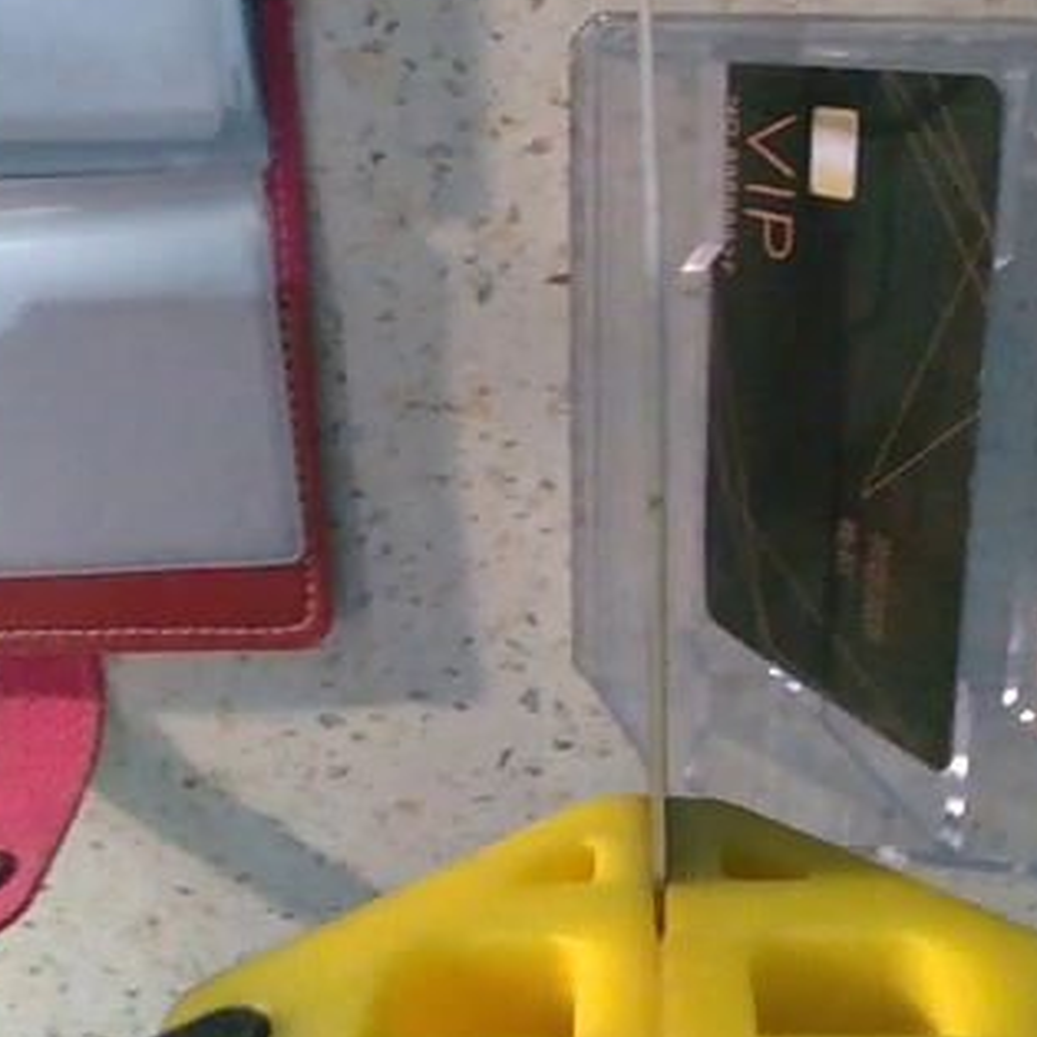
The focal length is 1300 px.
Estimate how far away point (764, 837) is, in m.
0.08
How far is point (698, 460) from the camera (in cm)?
20.4
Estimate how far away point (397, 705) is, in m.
0.22
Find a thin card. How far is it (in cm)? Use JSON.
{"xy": [655, 239], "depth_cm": 19.3}
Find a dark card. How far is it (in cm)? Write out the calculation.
Location: (853, 404)
Edge pixels: (825, 698), (867, 71)
Size in pixels = sqrt((867 - 825)^2 + (698 - 71)^2) = 628 px
True size ≈ 8.2 cm
Distance from the camera = focal length * true size / size in pixels = 1300 * 8.2 / 628 = 17.0 cm
